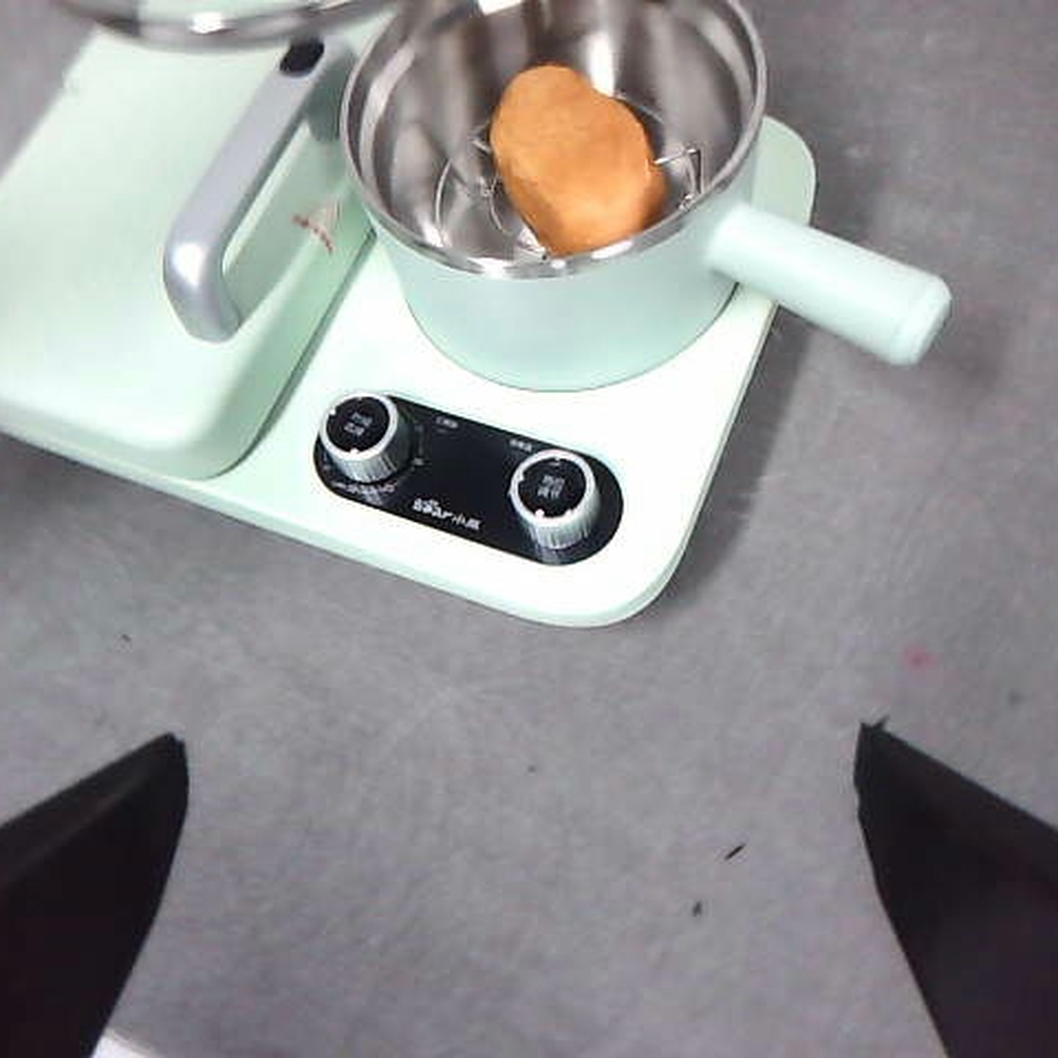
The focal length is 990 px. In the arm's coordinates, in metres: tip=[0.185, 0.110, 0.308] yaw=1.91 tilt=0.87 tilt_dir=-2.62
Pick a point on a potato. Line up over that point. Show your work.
Potato: pixel (576, 155)
Spot straight below the gripper: (680, 957)
Gap right in the image ≈ -0.010 m
Gap up in the image ≈ 0.257 m
Image right, in the arm's axes = (cos(yaw), sin(yaw)) = (cos(1.91), sin(1.91)) = (-0.333, 0.943)
Image up, in the arm's axes = (-sin(yaw), cos(yaw)) = (-0.943, -0.333)
Move = gap right × image right + gap up × image up = -0.010 × (-0.333, 0.943) + 0.257 × (-0.943, -0.333) = (-0.239, -0.095) m
Goal = tip + move = (0.185, 0.110) + (-0.239, -0.095) = (-0.054, 0.015) m
Distance to move = √((-0.239)² + (-0.095)²) = 0.257 m
Already lined up (within 0.02 m)? 0.257 ≥ 0.02, so no
